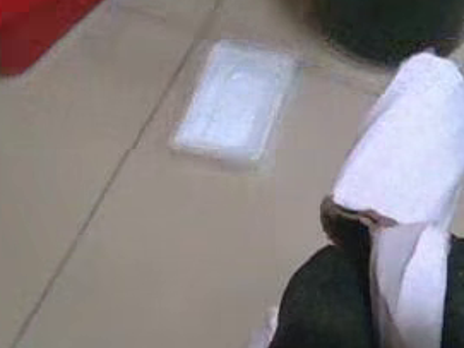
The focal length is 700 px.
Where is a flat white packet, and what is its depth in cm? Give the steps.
Pixel: (237, 103)
Endpoints: (195, 86), (277, 121)
Apparent span = sqrt((277 - 195)^2 + (121 - 86)^2) = 89 px
True span: about 11.4 cm
Distance = focal length * true span / apparent span = 700 * 11.4 / 89 = 89.7 cm
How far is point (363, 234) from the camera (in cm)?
8.1
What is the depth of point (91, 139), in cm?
84.4
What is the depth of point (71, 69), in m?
0.88
